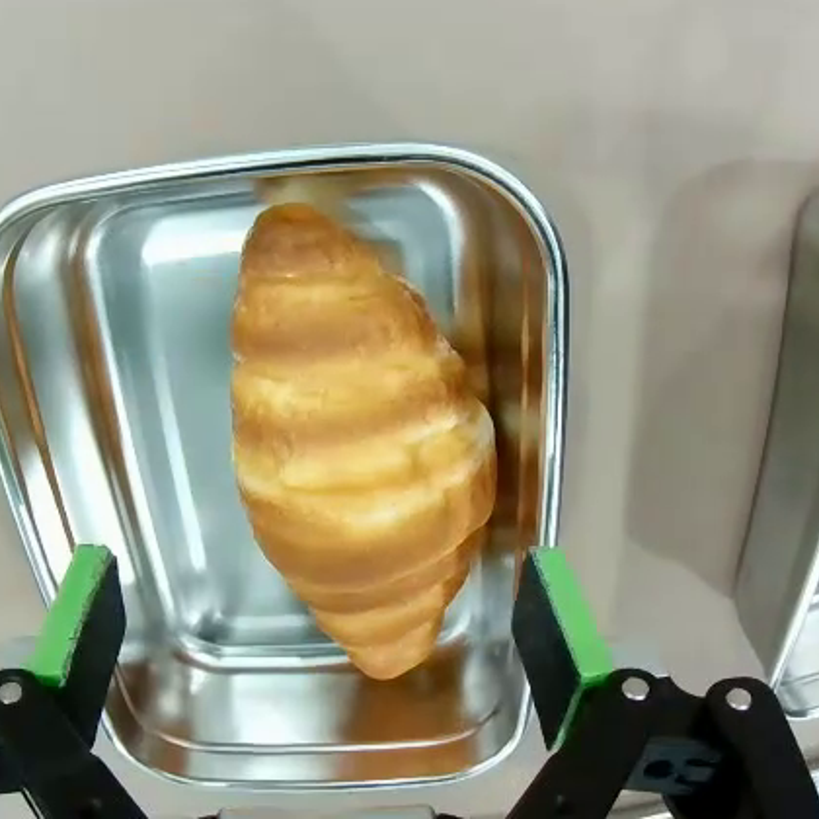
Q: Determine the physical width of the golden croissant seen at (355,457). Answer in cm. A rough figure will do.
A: 7 centimetres wide.
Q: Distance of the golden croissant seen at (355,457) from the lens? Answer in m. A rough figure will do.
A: It's 0.16 metres away.
